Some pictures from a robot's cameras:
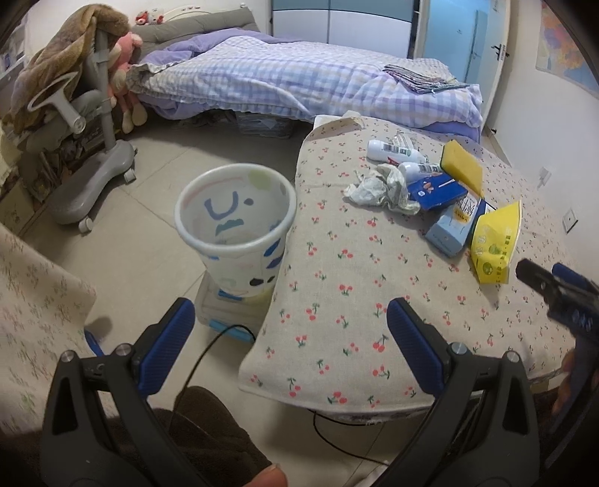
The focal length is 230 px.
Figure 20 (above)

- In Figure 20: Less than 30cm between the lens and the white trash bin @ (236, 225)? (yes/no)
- No
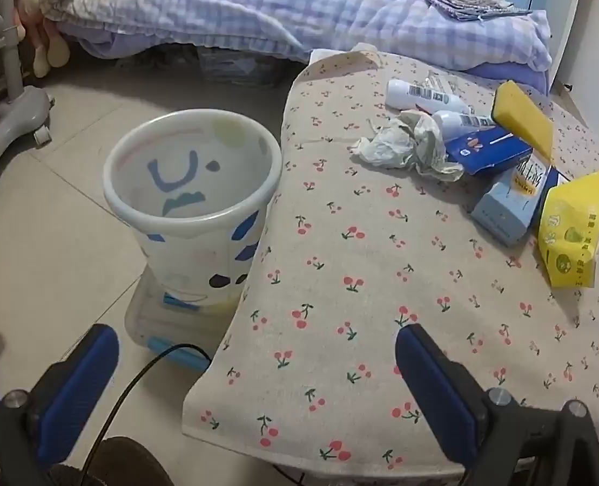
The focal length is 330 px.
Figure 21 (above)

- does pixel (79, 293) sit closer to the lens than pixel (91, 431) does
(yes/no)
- No
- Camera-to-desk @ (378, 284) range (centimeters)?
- Roughly 22.5cm
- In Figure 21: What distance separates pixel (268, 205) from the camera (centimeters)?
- Roughly 29.7cm
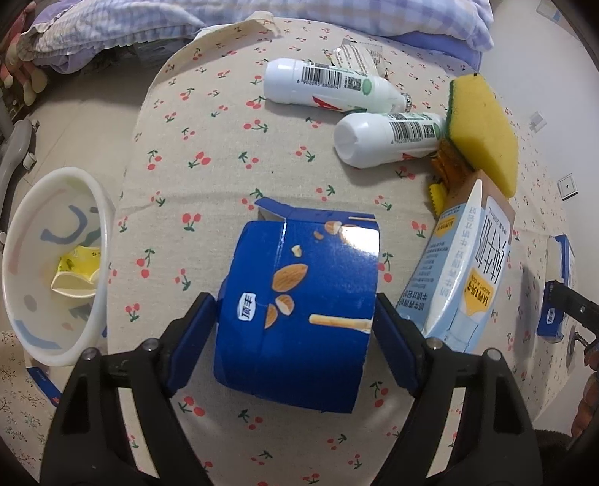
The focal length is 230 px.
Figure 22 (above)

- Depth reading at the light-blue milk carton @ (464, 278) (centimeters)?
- Roughly 9.8cm
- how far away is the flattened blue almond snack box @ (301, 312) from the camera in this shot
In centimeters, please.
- Roughly 9.7cm
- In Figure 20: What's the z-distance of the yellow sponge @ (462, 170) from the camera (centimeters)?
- Roughly 27.8cm
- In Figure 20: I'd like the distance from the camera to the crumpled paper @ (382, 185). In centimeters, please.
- Roughly 30.0cm
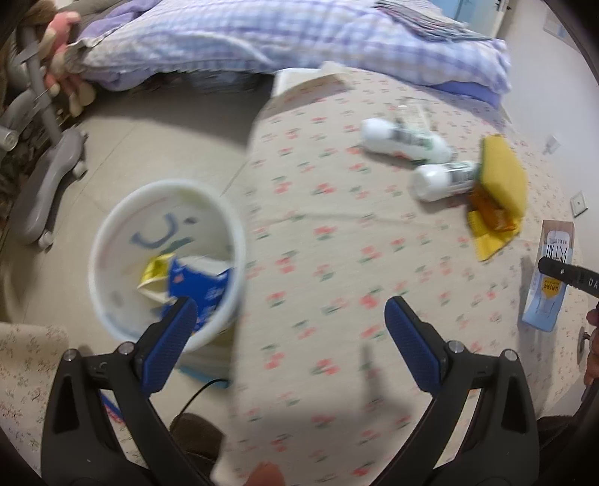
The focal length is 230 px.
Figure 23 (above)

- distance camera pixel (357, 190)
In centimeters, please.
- Roughly 21.2cm
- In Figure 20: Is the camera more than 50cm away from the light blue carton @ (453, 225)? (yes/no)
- No
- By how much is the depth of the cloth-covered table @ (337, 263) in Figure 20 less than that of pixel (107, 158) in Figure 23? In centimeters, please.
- 40.1cm
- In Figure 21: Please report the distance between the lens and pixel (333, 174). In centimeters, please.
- Roughly 30.5cm
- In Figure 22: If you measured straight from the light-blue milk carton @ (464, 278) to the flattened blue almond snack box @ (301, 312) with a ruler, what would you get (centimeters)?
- Roughly 8.5cm
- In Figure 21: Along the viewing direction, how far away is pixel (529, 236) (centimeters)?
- Roughly 27.1cm
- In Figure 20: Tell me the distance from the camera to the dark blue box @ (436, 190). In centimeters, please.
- Roughly 26.9cm
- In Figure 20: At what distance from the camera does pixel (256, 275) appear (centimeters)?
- Roughly 36.7cm
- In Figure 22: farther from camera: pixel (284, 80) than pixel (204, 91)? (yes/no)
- No
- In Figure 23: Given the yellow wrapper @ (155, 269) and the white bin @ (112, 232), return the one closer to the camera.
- The white bin
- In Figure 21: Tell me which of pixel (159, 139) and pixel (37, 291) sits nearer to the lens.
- Pixel (159, 139)
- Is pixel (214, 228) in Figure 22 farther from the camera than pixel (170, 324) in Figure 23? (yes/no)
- Yes
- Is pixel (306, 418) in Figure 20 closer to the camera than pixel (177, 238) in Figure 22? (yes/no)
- No
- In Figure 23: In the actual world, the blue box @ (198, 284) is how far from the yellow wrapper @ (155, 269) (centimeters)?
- Roughly 8.0cm
